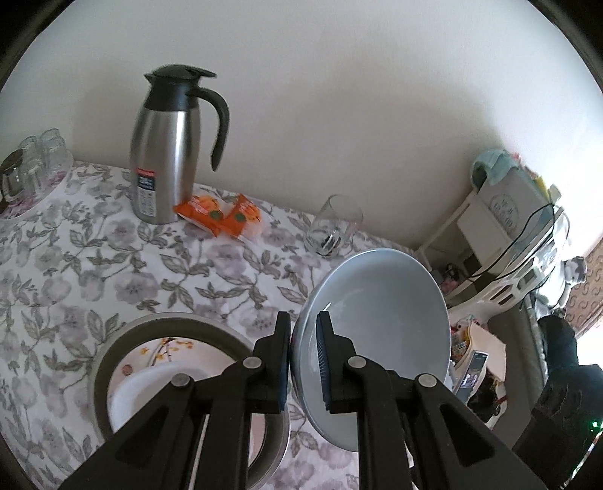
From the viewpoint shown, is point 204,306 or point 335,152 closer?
point 204,306

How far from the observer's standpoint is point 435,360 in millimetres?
128

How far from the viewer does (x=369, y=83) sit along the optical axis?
1.165 feet

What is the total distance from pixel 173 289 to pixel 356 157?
46.8 cm

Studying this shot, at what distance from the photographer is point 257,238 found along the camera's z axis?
0.416 meters

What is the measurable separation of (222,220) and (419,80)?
1.676 ft

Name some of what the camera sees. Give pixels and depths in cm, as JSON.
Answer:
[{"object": "blue bowl", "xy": [381, 317], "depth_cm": 14.3}]

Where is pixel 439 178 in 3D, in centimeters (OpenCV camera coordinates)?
(39.2, -22.7, 53.9)

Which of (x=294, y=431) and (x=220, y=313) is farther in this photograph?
(x=220, y=313)

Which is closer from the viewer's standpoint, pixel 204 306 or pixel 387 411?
pixel 387 411

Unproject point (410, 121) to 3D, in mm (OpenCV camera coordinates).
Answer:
(253, -316, 417)

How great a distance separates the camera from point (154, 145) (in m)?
0.262

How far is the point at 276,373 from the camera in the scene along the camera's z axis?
75 millimetres

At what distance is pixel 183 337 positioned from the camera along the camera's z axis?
23.5cm

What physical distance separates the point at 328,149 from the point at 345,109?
10.3cm

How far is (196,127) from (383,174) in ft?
1.446

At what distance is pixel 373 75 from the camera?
1.115ft

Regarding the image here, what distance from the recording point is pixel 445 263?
30.06 inches
